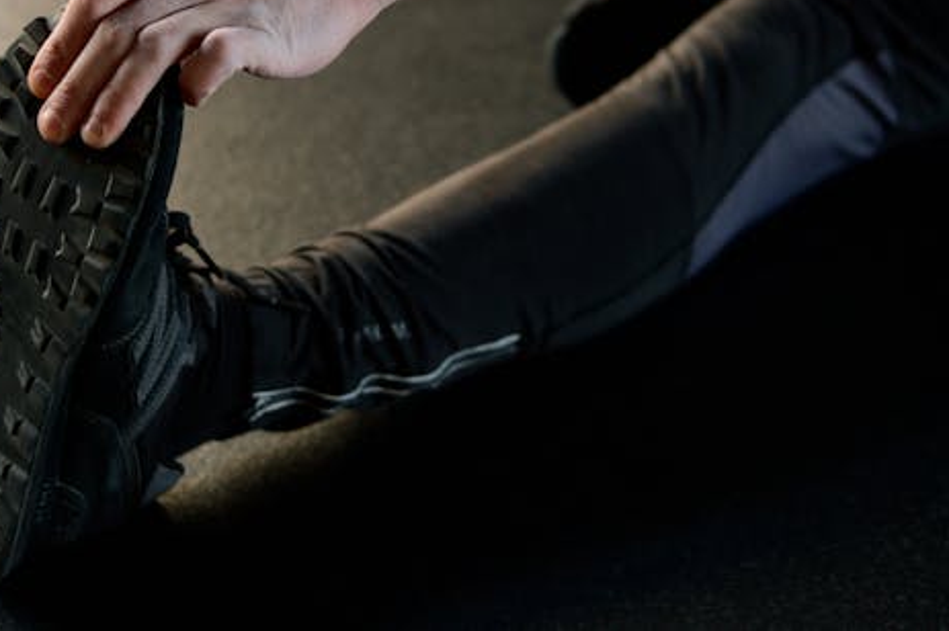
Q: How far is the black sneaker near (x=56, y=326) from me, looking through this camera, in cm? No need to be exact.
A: 123 cm
